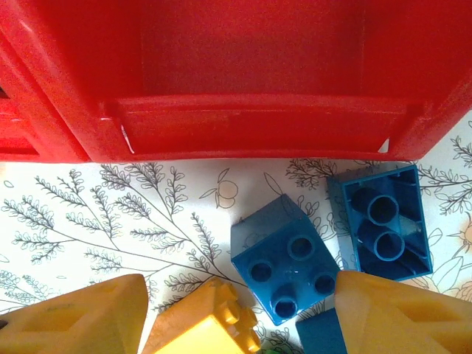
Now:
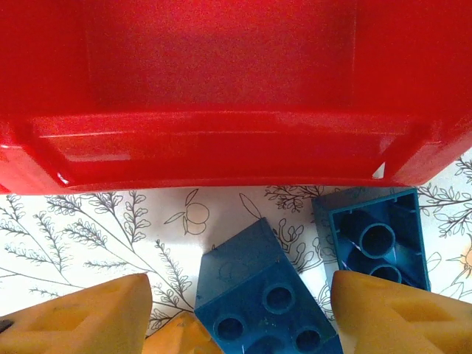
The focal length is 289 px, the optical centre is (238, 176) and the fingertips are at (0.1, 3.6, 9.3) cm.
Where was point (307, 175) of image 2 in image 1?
[323, 149]
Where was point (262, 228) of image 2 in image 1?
[283, 202]
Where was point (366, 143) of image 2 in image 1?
[371, 121]
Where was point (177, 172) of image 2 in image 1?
[219, 145]
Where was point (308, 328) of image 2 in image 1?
[325, 273]
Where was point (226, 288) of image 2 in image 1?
[258, 241]
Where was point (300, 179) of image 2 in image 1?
[317, 152]
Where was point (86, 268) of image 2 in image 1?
[132, 236]
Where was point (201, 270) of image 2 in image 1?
[231, 237]
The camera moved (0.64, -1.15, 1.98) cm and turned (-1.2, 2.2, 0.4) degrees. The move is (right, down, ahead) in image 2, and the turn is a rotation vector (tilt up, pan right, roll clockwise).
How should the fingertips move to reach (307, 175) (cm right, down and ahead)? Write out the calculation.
Same point in image 1: (323, 149)
Lens distortion: small
Without the rotation = (323, 149) rotated by (1.2, -2.2, -0.4) degrees = (311, 143)
Parallax in y = 143 - 175 = -32 px
Pixels from centre = 143 - 176 = -33 px
Depth = (focal length * move down - pixels from centre * move ahead) / parallax = (289 * (-1.15) - (-33) * 1.98) / (-32) = (-332.35 - (-65.34)) / (-32) = -267.01 / (-32) = 8.3 cm
Right of the camera = (x - centre x) * depth / focal length = (307 - 238) * 8.3 / 289 = 2.0 cm
Down from the camera = (y - centre y) * depth / focal length = (175 - 176) * 8.3 / 289 = 0.0 cm
From the fingertips = (right, down, depth) - fingertips = (2.0, 0.0, 8.3) - (0.1, 3.6, 9.3) = (1.9, -3.6, -1.0) cm
Between the fingers? no
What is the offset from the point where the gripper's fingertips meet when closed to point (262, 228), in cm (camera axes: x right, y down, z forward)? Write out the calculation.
Same point in image 1: (283, 202)
Lens distortion: small
Without the rotation = (283, 202) rotated by (1.2, -2.2, -0.4) degrees = (272, 196)
Parallax in y = 196 - 228 = -32 px
Pixels from centre = 196 - 176 = 20 px
Depth = (focal length * move down - pixels from centre * move ahead) / parallax = (289 * (-1.15) - 20 * 1.98) / (-32) = (-332.35 - 39.6) / (-32) = -371.95 / (-32) = 11.6 cm
Right of the camera = (x - centre x) * depth / focal length = (262 - 238) * 11.6 / 289 = 1.0 cm
Down from the camera = (y - centre y) * depth / focal length = (228 - 176) * 11.6 / 289 = 2.1 cm
From the fingertips = (right, down, depth) - fingertips = (1.0, 2.1, 11.6) - (0.1, 3.6, 9.3) = (0.9, -1.5, 2.3) cm
Between the fingers? no
